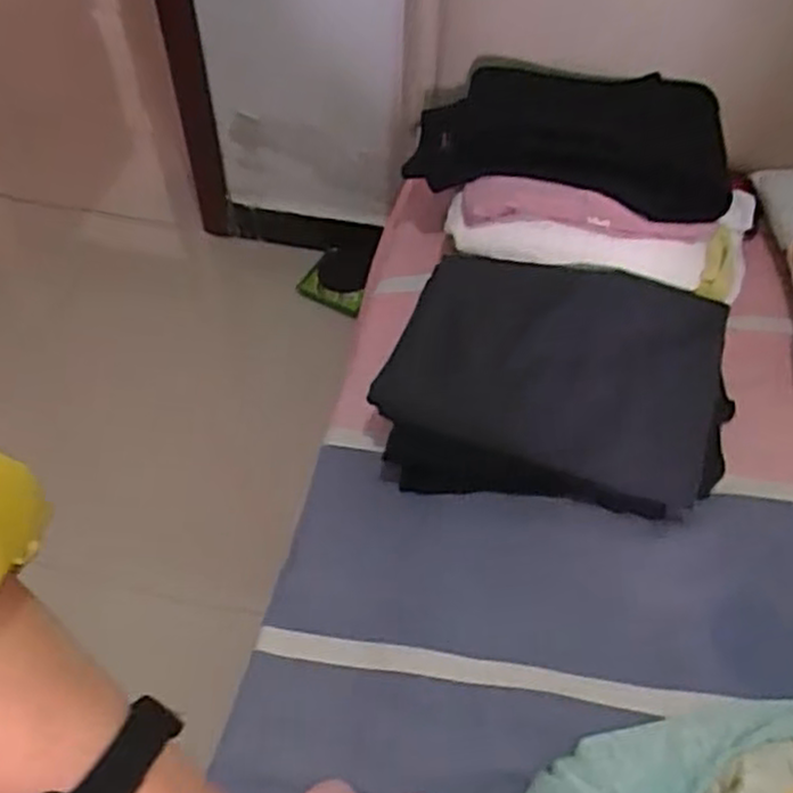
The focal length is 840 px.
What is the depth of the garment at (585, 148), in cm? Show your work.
Edges: (421, 114), (726, 158)
Physical size ≈ 37.1 cm
Size in pixels = √((726 − 421)² + (158 − 114)²) = 308 px
Distance = focal length × physical size / size in pixels = 840 × 37.1 / 308 = 101.2 cm
